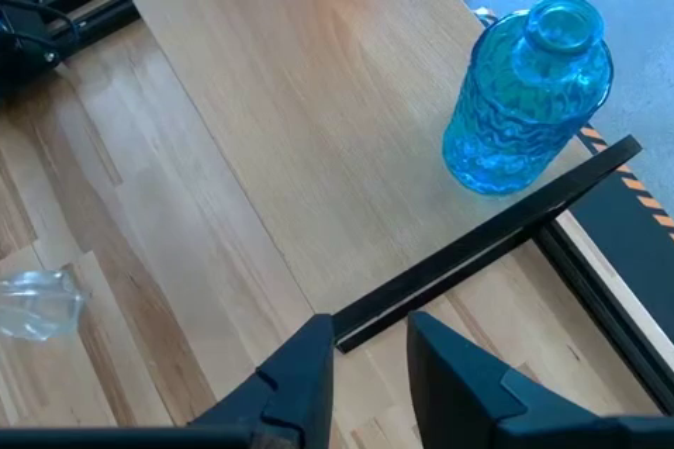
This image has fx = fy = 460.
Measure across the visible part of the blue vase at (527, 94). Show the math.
Real span ≈ 6.1 cm
Endpoints: (474, 47), (572, 134)
Apparent span = √((572 − 474)² + (134 − 47)²) = 131 px
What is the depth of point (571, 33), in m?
0.183
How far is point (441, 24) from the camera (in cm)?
31.3
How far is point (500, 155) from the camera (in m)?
0.233
